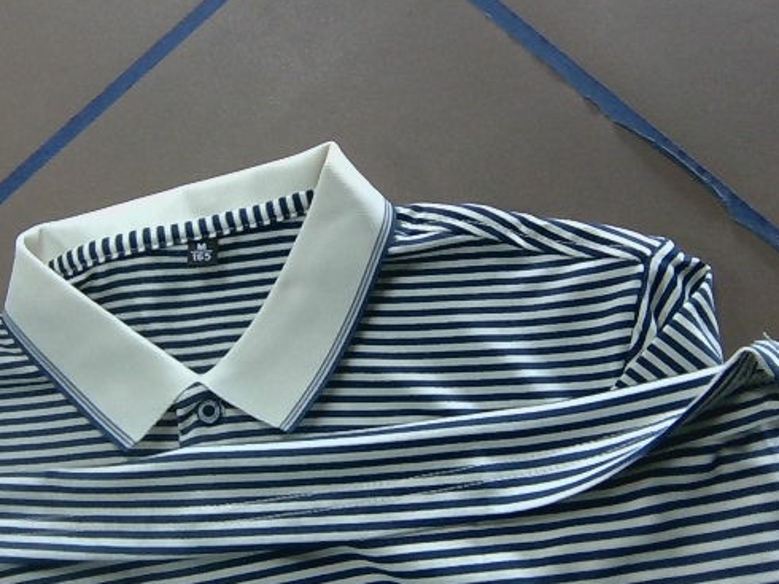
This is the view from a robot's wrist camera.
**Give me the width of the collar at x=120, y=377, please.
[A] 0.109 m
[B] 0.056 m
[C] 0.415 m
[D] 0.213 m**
[A]

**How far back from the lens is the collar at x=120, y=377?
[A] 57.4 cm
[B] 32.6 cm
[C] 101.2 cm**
[B]

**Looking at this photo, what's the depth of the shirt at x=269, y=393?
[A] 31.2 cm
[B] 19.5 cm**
[A]

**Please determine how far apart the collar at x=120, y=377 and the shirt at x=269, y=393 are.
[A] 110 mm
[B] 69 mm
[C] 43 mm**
[B]

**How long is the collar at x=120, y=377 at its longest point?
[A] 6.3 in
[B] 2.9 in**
[A]

